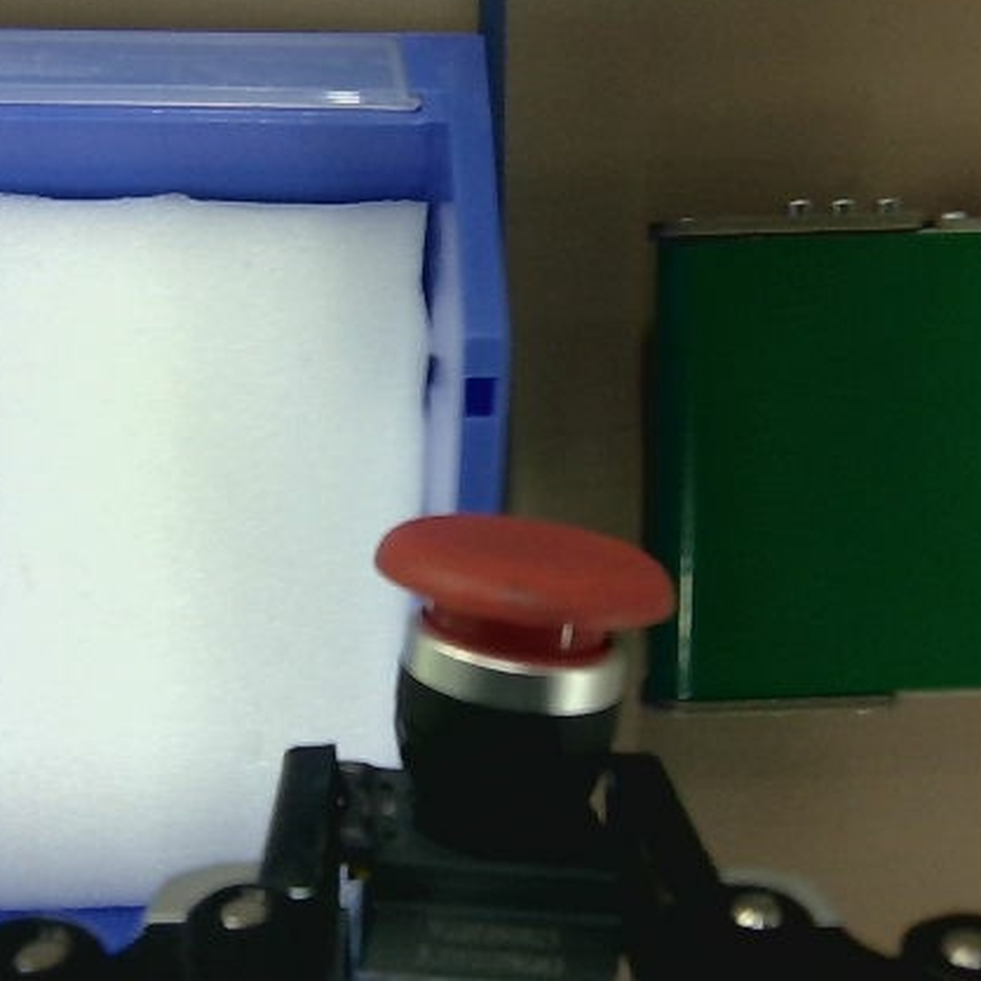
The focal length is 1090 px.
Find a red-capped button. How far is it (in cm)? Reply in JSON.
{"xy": [519, 587], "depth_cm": 14.6}
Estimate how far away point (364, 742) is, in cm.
37.2
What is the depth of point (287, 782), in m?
0.145
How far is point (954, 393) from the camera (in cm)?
34.9
